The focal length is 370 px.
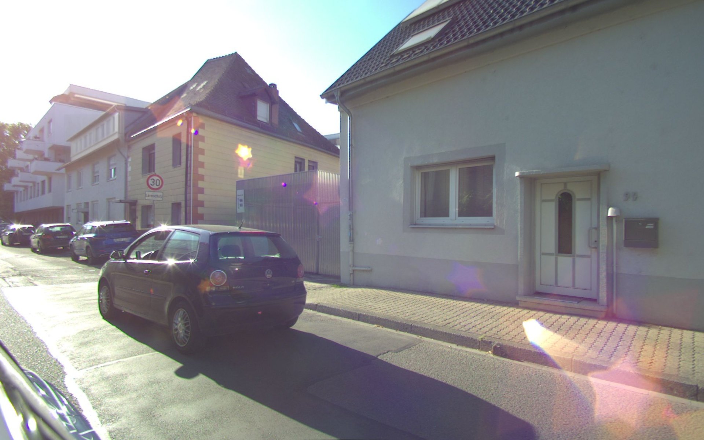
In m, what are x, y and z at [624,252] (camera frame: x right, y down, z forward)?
(4.02, 0.47, 5.28)

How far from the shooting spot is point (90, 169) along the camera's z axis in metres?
26.5

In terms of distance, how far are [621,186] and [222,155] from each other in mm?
15068

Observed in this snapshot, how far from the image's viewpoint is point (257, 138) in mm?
18544

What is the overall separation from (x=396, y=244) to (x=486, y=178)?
7.50ft

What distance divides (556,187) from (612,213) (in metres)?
0.97

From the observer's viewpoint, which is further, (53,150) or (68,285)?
(53,150)

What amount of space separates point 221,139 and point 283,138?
435 cm

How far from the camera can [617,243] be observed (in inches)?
211

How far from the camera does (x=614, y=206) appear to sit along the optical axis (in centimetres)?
538

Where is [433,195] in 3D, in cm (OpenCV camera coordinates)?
(200, -52, 844)

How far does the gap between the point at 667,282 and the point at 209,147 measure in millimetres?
15693

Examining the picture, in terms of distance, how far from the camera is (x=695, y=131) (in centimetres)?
477

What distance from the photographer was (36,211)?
51671 mm

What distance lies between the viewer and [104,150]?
24020mm

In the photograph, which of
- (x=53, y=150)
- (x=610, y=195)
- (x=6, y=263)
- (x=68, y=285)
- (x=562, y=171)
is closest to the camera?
(x=610, y=195)

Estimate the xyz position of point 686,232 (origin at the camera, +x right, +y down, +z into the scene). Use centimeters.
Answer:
(448, 18, 483)

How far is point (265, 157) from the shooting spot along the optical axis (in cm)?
1904

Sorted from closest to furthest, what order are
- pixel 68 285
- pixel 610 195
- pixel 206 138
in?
pixel 610 195
pixel 68 285
pixel 206 138

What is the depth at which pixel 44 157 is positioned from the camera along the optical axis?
3515 cm

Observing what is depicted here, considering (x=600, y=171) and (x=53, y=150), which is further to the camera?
(x=53, y=150)

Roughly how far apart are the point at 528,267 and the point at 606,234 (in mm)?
1271

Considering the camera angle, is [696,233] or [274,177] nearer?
[696,233]
